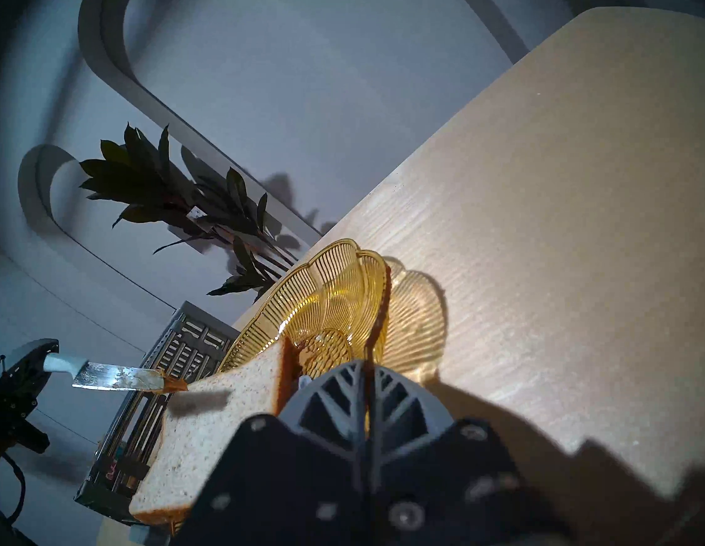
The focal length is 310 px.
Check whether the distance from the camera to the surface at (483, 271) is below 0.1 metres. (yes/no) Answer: No.
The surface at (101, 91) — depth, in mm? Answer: 1219 millimetres.
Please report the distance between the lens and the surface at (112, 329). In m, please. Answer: 2.154 metres.
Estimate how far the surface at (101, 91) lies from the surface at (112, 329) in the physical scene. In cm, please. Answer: 172.6 centimetres.
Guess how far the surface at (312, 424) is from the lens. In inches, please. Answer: 3.0 inches.
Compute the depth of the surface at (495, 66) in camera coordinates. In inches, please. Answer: 45.0 inches.
